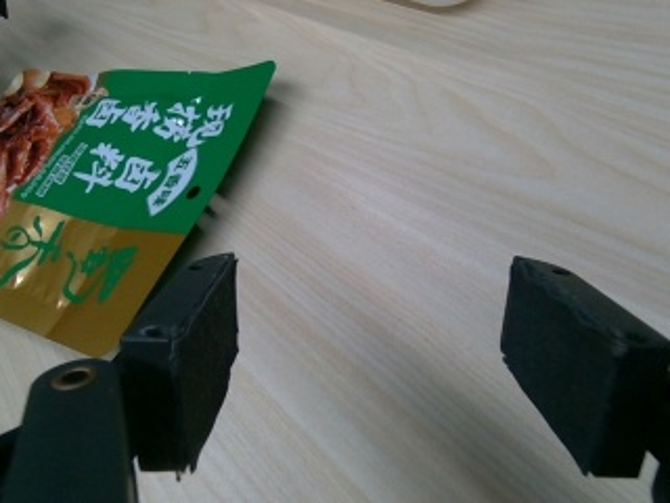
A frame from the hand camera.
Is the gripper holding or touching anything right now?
It isn't holding anything.
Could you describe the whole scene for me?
A green and gold food packet with Chinese writing and a picture of reddish-brown food lies on a pale wood-grain surface, at the left of the view. Two black gripper fingers reach in from the lower left and right, with bare surface between them. A small part of a pale, rounded object shows at the top edge.
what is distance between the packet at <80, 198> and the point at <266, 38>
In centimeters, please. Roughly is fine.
About 14 centimeters.
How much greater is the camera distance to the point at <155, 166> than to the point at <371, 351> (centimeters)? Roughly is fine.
About 7 centimeters.
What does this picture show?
It shows an open black gripper above a light wood-grain surface, with a green and gold food packet lying to the left.
